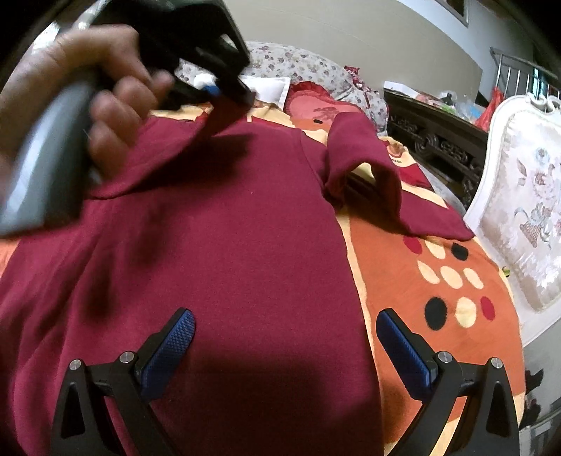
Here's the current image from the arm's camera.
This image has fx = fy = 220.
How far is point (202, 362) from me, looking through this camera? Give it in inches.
3.9
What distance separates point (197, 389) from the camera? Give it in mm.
88
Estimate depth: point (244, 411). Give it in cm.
8.4
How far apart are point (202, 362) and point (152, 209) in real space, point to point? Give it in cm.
13.9
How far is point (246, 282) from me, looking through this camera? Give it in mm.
139
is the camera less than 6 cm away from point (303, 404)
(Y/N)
N
